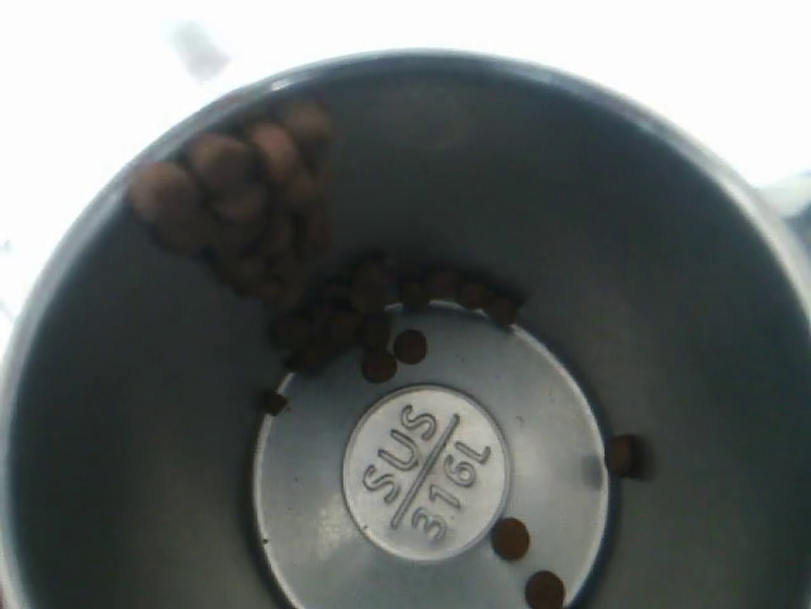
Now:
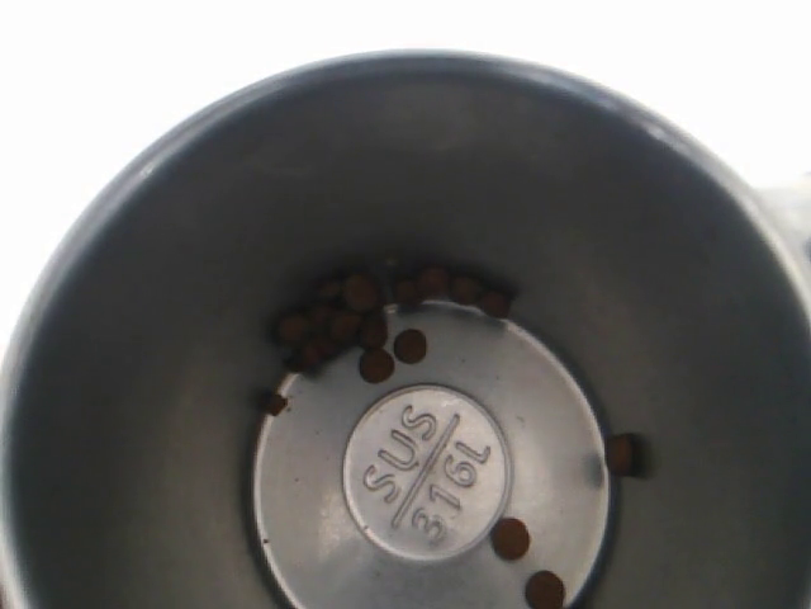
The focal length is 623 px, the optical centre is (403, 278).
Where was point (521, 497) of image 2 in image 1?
moved
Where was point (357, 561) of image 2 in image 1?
on the gripper
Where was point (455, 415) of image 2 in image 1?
moved
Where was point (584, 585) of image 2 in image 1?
on the gripper
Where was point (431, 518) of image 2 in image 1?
moved
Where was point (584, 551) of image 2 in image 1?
on the gripper
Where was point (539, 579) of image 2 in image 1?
on the gripper
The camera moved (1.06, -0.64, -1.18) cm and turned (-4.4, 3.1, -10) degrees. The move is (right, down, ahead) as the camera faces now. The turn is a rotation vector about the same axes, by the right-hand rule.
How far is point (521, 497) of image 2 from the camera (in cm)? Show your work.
Match in image 1: it moved, so can't triangulate
Depth by eye ~ 7.4 cm
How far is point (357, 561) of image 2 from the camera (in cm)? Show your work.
Match in image 1: it moves with the camera, so can't triangulate
Depth by eye ~ 5.7 cm
